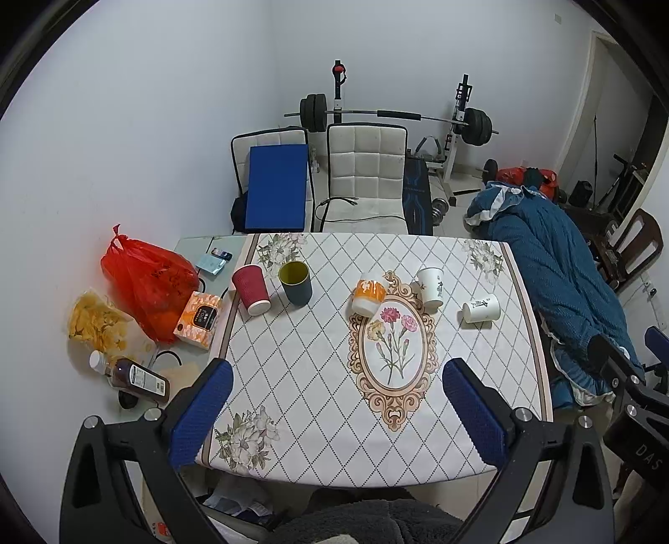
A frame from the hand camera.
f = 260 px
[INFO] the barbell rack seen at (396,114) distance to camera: 164.9 centimetres
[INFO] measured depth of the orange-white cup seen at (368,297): 58.9 centimetres
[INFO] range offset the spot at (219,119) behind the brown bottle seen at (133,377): 56.7 centimetres
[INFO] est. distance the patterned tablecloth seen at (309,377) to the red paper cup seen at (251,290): 25.4 centimetres
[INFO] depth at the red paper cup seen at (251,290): 61.4 centimetres
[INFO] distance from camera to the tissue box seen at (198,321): 57.6 centimetres
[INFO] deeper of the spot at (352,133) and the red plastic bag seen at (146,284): The spot at (352,133)
